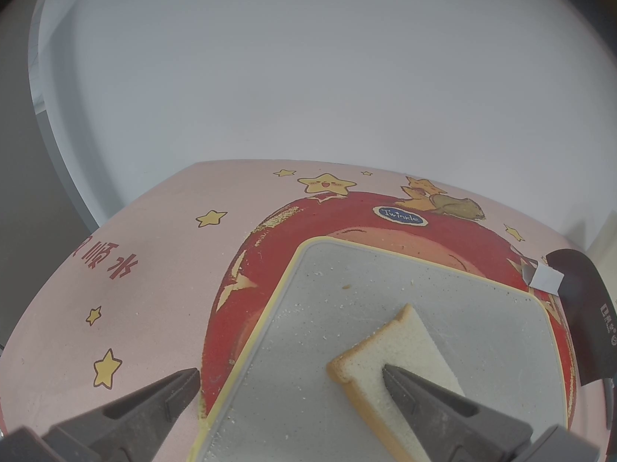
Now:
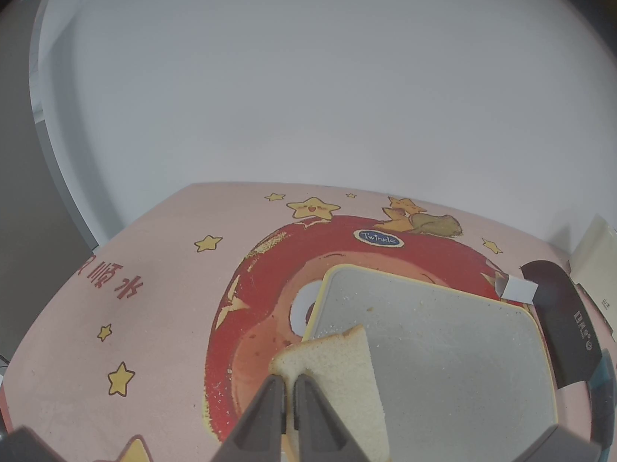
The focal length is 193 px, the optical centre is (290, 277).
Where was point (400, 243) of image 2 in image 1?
[424, 222]
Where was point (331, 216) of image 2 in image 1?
[347, 192]
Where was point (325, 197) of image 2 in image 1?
[339, 173]
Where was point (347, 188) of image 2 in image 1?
[362, 166]
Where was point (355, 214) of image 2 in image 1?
[372, 191]
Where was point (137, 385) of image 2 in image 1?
[124, 375]
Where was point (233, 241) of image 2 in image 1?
[239, 215]
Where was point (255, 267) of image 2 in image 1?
[263, 242]
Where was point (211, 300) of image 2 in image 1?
[212, 277]
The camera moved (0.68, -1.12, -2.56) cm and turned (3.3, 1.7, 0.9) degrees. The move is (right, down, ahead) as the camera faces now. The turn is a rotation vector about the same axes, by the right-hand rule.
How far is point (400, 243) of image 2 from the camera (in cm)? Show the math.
Match in image 1: (424, 222)
Lens distortion: too large to triangulate
Depth by eye ≈ 22.6 cm
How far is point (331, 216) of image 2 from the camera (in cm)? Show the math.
Match in image 1: (347, 192)
Lens distortion: too large to triangulate
Depth by eye ≈ 27.6 cm
